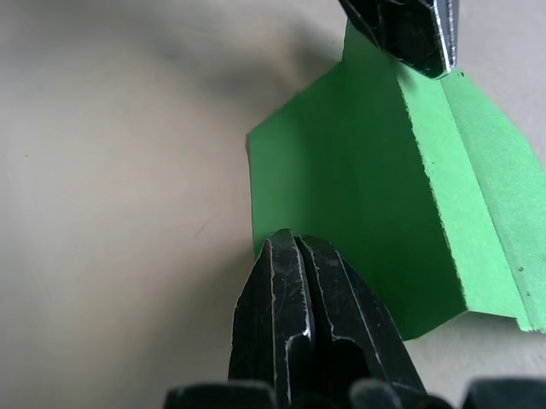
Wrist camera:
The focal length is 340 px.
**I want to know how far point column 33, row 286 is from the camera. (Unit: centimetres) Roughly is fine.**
10 cm.

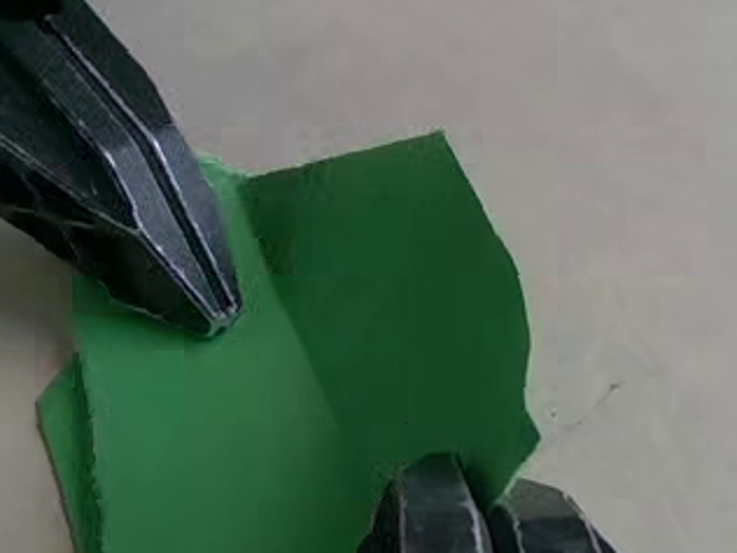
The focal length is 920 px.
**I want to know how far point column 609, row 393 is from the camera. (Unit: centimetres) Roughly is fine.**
14 cm.

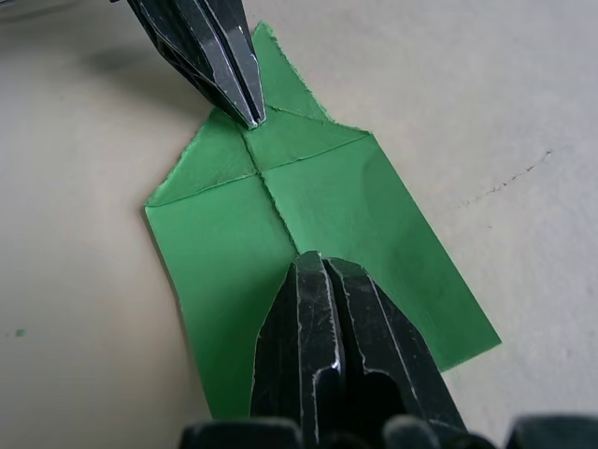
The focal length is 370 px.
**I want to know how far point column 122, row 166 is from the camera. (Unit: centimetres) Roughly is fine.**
13 cm.

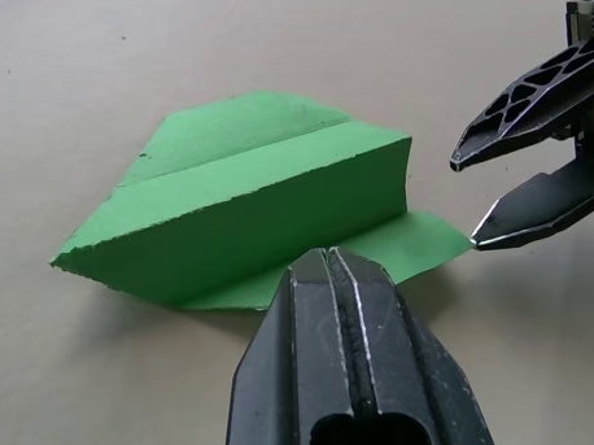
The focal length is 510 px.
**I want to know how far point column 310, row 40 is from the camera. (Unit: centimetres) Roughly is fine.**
30 cm.

